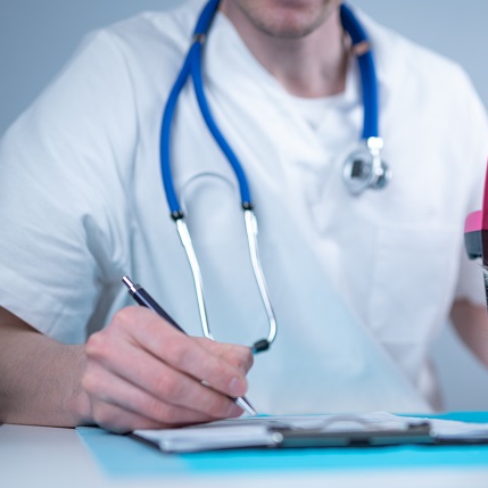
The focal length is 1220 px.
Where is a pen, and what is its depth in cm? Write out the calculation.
Position in the image: (159, 311)
Opposite edges: (124, 276), (254, 414)
Span in pixels = sqrt((254 - 124)^2 + (414 - 276)^2) = 190 px
Real span ≈ 14.9 cm
Depth = focal length * real span / span in pixels = 1220 * 14.9 / 190 = 95.7 cm
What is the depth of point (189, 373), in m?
0.850
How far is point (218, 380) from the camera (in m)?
0.841
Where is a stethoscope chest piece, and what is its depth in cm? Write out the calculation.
Position in the image: (366, 167)
Opposite edges: (356, 193), (378, 138)
Span in pixels = sqrt((378 - 356)^2 + (193 - 138)^2) = 59 px
Real span ≈ 6.1 cm
Depth = focal length * real span / span in pixels = 1220 * 6.1 / 59 = 126.1 cm
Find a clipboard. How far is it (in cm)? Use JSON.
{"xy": [329, 432], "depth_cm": 74.9}
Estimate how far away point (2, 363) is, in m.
1.031
